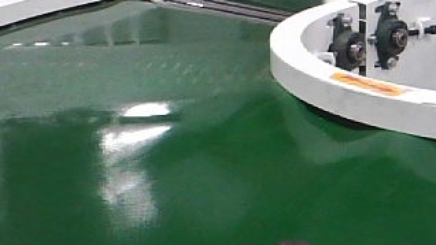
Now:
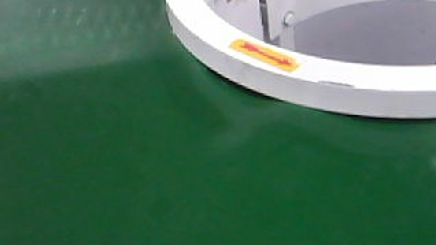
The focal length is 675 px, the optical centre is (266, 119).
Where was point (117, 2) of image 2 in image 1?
[223, 61]
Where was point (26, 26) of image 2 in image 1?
[136, 73]
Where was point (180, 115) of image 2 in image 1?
[274, 136]
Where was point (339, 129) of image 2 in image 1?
out of view
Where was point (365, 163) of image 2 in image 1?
out of view
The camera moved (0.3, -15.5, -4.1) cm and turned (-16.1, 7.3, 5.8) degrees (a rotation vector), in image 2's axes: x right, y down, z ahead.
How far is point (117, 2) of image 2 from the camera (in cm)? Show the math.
In image 1: (223, 61)
Lens distortion: small
With the camera's turn undone = (223, 61) rotated by (16.1, -7.3, -5.8) degrees = (113, -133)
Disparity in y = -133 − 2 = -135 px
Pixels from centre = -133 − 119 = -252 px
Depth = (focal length × move down − pixels from centre × move ahead) / disparity = (675 × (-15.5) − (-252) × (-4.1)) / (-135) = (-10462.5 − 1033.2) / (-135) = -11495.7 / (-135) = 85.2 cm
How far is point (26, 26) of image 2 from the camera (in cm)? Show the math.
In image 1: (136, 73)
Lens distortion: small
With the camera's turn undone = (136, 73) rotated by (16.1, -7.3, -5.8) degrees = (18, -112)
Disparity in y = -112 − 26 = -138 px
Pixels from centre = -112 − 119 = -231 px
Depth = (focal length × move down − pixels from centre × move ahead) / disparity = (675 × (-15.5) − (-231) × (-4.1)) / (-138) = (-10462.5 − 947.1) / (-138) = -11409.6 / (-138) = 82.7 cm
